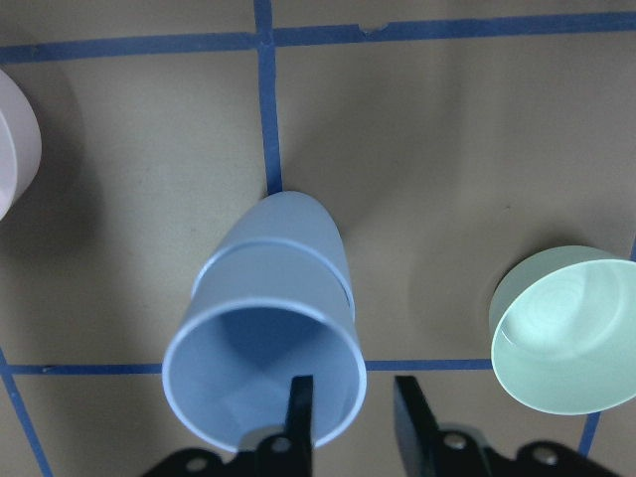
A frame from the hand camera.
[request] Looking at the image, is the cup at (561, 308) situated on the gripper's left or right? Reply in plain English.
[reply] Looks like right.
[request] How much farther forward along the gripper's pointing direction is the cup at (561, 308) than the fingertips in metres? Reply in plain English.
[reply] The cup at (561, 308): 0.168 metres.
